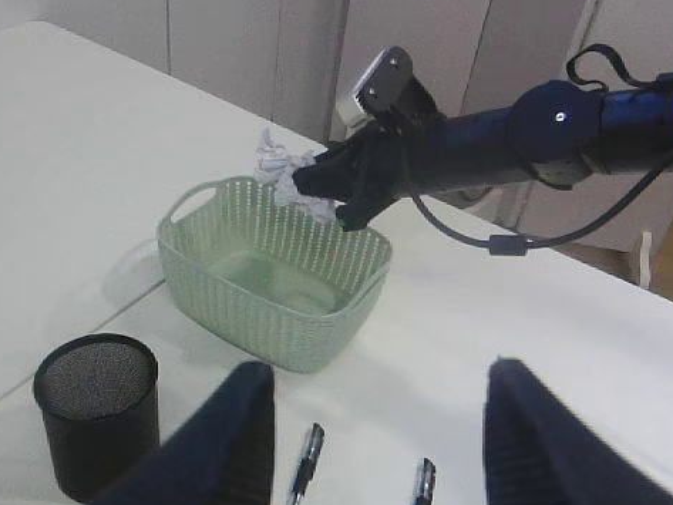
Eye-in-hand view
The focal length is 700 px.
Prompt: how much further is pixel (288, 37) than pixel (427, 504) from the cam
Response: 48.4 in

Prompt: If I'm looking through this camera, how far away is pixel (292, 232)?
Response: 30.0 in

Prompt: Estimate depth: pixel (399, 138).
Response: 21.7 in

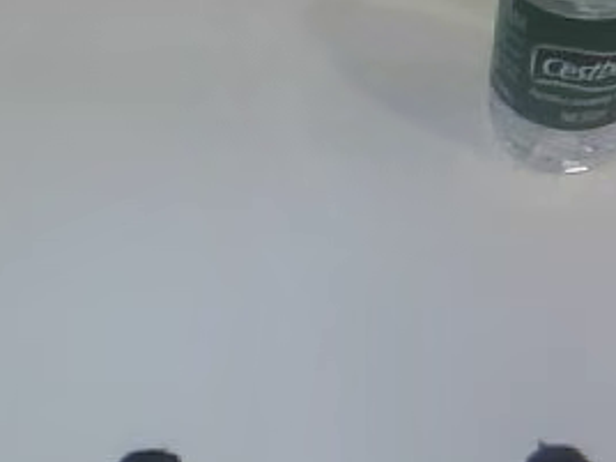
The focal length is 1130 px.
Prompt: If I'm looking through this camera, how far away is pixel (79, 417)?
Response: 15.3 in

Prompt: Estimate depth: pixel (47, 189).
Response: 17.9 in

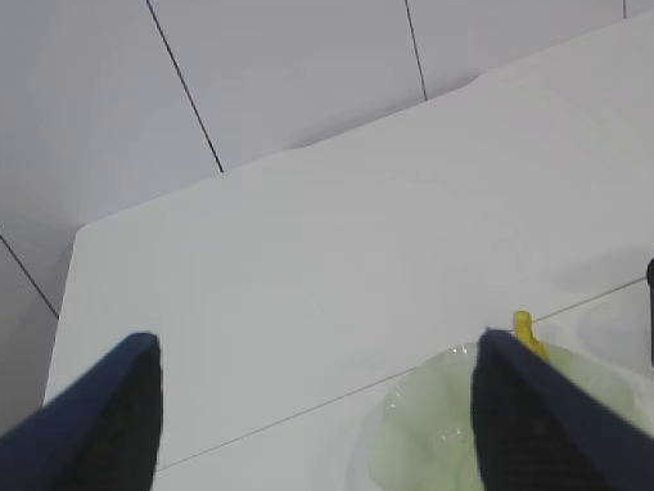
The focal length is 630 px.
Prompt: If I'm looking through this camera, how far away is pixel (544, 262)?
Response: 29.1 in

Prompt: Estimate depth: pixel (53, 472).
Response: 2.9 in

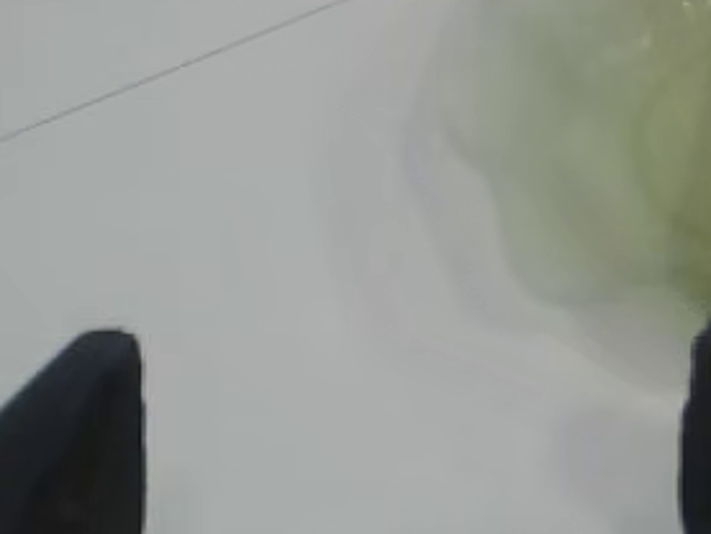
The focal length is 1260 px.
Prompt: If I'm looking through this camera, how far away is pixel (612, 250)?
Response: 18.3 in

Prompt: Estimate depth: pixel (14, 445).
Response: 3.8 in

